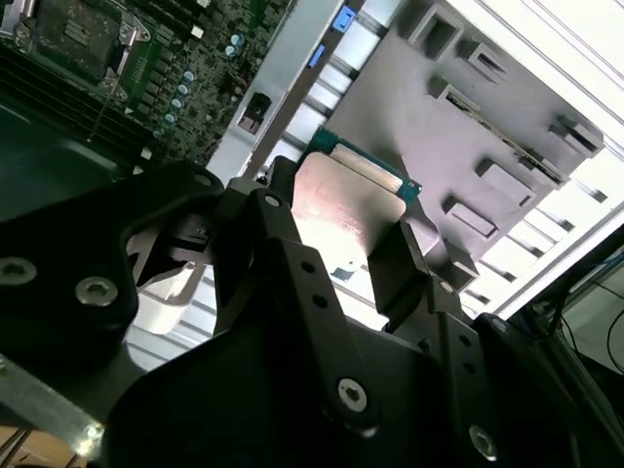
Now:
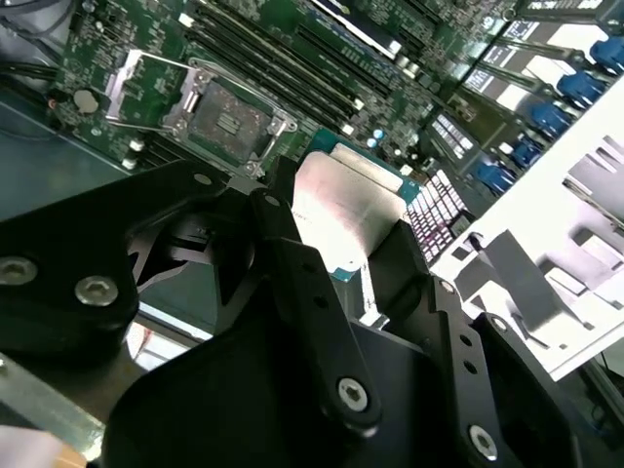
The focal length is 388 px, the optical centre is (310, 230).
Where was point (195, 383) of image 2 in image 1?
on the gripper
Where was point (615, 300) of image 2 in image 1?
[531, 245]
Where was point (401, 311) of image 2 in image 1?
on the gripper
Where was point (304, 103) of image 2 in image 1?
[154, 7]
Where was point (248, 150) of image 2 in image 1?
[102, 65]
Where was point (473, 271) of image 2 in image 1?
hidden
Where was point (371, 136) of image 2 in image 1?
[229, 43]
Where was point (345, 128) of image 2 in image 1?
[194, 30]
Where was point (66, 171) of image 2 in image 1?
out of view
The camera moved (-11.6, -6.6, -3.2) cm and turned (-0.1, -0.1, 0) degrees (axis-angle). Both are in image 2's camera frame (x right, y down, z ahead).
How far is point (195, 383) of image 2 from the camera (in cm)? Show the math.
In image 1: it moves with the camera, so can't triangulate
Depth ~ 6.2 cm
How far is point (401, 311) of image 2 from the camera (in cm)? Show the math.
In image 1: it moves with the camera, so can't triangulate
Depth ~ 12.7 cm
